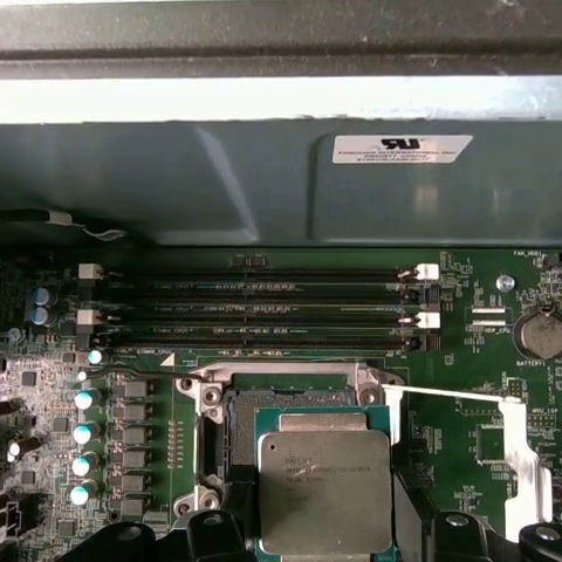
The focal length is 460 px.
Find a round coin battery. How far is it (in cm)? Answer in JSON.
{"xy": [539, 335], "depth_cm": 20.4}
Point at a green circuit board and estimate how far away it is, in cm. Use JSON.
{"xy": [501, 353], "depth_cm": 20.9}
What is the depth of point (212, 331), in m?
0.21
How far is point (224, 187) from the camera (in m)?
0.14
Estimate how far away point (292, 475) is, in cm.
14.4
